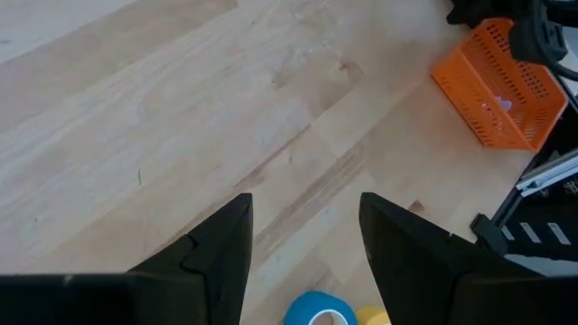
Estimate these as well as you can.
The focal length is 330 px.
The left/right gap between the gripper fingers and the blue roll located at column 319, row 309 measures 2.7 cm right.
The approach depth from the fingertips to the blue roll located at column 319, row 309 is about 11.6 cm.
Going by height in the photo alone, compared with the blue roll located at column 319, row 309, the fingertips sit higher.
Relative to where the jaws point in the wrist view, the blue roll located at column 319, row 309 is 16.8 cm down.
